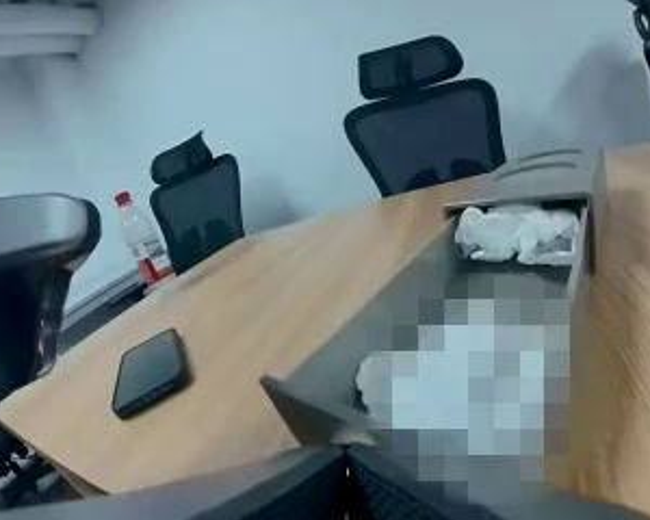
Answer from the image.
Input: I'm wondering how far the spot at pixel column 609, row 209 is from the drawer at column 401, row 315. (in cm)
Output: 31 centimeters
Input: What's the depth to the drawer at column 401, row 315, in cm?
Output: 20 centimeters
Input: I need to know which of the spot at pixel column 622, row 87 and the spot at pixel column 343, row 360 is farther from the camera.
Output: the spot at pixel column 622, row 87
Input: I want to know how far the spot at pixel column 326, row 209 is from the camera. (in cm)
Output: 172 centimeters
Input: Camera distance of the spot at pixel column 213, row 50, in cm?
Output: 164 centimeters
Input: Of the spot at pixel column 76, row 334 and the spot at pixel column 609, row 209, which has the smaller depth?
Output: the spot at pixel column 609, row 209
